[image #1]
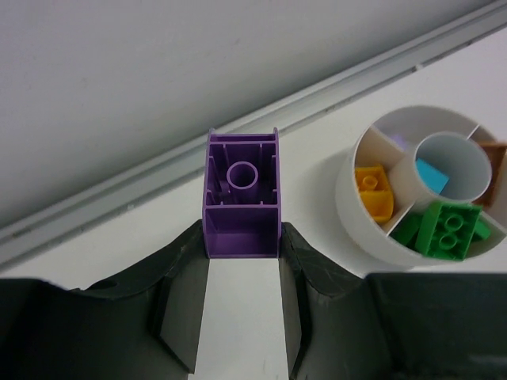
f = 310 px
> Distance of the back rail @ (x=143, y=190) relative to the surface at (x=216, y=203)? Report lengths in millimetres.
271
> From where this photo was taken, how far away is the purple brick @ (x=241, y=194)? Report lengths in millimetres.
136
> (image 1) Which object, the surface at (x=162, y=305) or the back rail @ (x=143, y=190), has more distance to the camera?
back rail @ (x=143, y=190)
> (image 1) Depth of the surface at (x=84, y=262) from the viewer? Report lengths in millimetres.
341
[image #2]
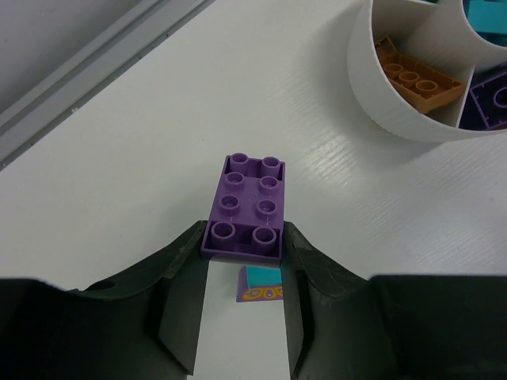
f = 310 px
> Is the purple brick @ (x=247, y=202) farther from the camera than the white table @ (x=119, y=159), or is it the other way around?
white table
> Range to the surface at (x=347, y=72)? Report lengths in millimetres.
287
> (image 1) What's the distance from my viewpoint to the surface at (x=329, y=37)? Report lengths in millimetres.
390
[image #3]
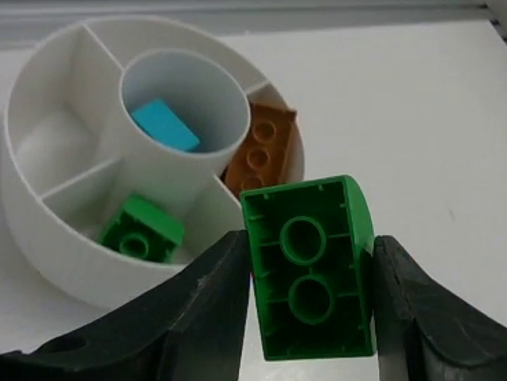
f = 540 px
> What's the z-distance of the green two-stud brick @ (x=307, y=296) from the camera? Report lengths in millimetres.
143
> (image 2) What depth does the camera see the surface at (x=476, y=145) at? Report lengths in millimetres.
285
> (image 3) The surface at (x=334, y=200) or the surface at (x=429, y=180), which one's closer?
surface at (x=334, y=200)
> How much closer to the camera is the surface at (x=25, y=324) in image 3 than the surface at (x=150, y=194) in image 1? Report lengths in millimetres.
83
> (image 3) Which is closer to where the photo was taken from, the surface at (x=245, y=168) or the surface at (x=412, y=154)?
surface at (x=245, y=168)
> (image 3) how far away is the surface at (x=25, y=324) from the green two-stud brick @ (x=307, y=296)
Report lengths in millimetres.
208
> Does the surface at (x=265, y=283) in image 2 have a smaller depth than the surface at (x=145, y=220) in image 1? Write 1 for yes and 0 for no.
1
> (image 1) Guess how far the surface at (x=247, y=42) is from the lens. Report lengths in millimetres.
331
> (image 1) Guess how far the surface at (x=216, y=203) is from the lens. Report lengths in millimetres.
142
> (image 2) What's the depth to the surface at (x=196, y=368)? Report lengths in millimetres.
314
